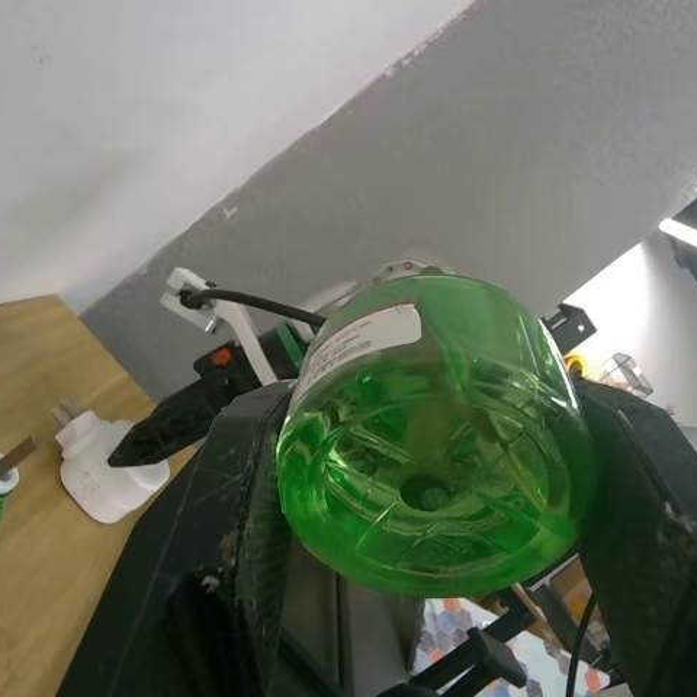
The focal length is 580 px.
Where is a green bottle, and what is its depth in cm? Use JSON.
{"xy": [434, 463], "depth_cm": 7.5}
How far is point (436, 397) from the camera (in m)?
0.071
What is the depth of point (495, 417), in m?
0.071
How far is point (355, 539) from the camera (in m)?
0.080
